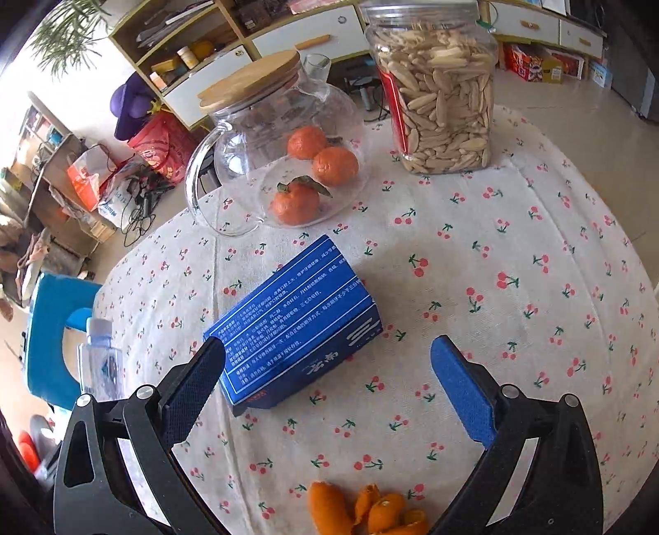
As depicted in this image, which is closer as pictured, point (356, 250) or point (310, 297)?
point (310, 297)

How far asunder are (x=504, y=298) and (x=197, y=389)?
0.181 meters

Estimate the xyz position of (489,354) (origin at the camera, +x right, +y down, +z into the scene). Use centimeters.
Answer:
(10.1, 5.4, 13.1)

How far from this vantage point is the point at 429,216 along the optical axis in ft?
0.604

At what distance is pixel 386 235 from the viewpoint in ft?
0.623

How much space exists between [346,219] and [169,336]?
21.0 centimetres

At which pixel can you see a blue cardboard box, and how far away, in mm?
(297, 329), 138 mm

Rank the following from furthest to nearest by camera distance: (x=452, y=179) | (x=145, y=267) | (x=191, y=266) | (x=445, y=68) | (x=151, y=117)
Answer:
(x=151, y=117) > (x=145, y=267) > (x=191, y=266) > (x=452, y=179) > (x=445, y=68)

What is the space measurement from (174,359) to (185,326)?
3.7cm

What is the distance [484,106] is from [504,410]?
0.641ft

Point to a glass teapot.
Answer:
[280, 136]

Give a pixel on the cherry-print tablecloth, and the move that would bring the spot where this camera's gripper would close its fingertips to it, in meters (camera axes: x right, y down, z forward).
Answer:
(515, 329), offset (0.121, 0.003, 0.001)

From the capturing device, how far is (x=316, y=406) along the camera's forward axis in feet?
0.508

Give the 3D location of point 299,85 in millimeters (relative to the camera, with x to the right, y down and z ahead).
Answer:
(-21, -129, 143)

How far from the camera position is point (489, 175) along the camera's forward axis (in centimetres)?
17.8

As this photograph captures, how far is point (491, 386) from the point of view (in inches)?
2.62

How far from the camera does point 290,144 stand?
0.530ft

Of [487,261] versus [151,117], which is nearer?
[487,261]

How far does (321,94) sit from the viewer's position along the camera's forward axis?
0.156m

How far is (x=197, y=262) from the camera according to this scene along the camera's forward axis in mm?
241
